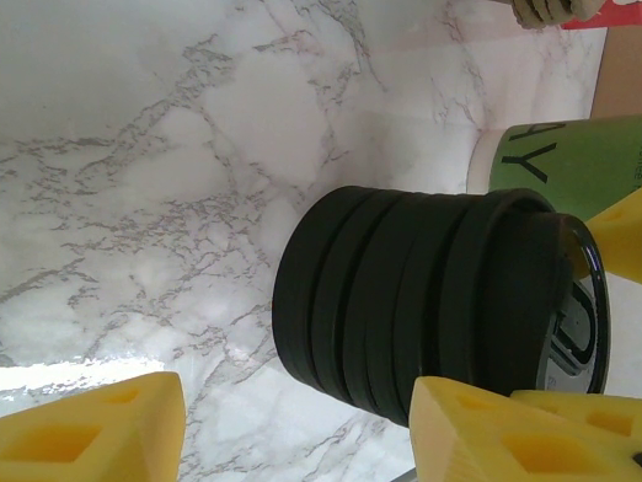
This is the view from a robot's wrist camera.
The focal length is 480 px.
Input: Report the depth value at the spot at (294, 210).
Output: Somewhere near 0.181 m.
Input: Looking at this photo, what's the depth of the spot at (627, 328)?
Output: About 0.717 m.
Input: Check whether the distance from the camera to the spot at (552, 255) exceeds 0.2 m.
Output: nope
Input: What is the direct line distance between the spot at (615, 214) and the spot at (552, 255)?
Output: ~0.050 m
